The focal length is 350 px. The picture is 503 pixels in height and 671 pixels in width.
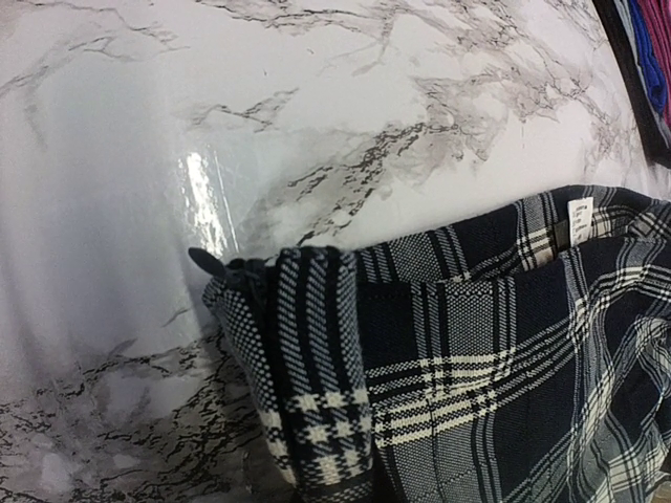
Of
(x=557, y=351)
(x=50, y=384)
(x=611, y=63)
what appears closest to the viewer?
(x=50, y=384)

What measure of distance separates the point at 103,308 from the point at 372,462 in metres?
0.076

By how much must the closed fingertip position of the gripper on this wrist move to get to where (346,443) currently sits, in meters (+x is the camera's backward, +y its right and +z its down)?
(0.026, 0.000, -0.015)

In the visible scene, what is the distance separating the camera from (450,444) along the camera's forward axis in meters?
0.107

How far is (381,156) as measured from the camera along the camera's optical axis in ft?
0.380

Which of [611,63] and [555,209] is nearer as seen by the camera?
[555,209]

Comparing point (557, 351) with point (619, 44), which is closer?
point (557, 351)

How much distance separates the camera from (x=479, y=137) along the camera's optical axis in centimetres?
14.0

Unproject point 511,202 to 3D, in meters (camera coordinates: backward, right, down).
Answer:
(-0.149, 0.078, -0.026)

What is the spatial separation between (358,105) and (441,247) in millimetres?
56

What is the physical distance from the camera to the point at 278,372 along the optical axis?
0.065 metres

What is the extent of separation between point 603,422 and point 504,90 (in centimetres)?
22.2

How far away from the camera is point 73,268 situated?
0.074 metres

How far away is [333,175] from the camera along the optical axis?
0.354 feet

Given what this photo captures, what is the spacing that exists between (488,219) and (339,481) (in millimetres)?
108

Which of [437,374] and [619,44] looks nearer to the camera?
[437,374]

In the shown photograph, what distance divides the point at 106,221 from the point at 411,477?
4.67 inches

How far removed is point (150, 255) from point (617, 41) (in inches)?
18.32

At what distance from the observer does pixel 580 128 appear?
193mm

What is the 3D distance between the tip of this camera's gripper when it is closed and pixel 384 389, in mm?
20

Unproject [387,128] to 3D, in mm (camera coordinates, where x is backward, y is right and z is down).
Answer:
(-117, 16, -46)

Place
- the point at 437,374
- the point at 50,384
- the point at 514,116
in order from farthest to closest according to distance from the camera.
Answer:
the point at 514,116 > the point at 437,374 > the point at 50,384

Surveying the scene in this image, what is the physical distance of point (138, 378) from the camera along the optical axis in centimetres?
8.1

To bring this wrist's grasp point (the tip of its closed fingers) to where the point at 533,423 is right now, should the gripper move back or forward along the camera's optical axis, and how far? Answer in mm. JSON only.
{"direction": "forward", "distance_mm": 31}

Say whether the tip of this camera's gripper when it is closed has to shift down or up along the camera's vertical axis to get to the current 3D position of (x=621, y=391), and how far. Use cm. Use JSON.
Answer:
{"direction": "down", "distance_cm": 4.6}

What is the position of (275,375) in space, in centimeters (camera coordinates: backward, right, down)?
(-6.5, -1.3, 2.2)

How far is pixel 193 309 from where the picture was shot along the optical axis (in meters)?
0.089
